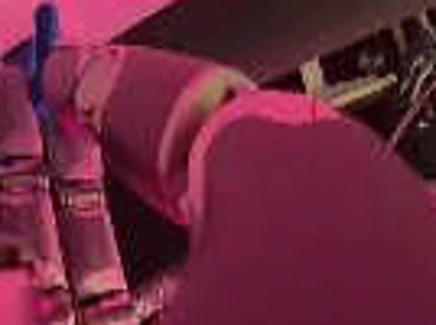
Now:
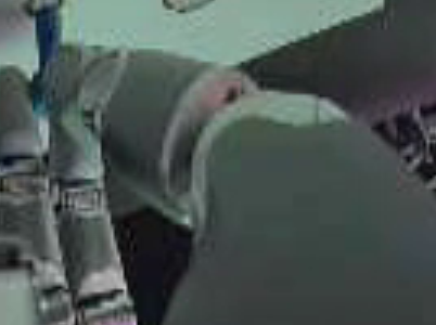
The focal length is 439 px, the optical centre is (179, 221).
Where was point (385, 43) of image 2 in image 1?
out of view
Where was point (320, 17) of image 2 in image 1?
out of view
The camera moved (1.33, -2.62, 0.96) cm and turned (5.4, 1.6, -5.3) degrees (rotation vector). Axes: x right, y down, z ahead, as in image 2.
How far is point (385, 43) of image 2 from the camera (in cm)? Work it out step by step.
Same point in image 1: out of view, so can't triangulate
Estimated depth ≈ 28.4 cm
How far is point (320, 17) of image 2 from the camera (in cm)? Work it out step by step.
Same point in image 1: out of view, so can't triangulate
Estimated depth ≈ 21.2 cm
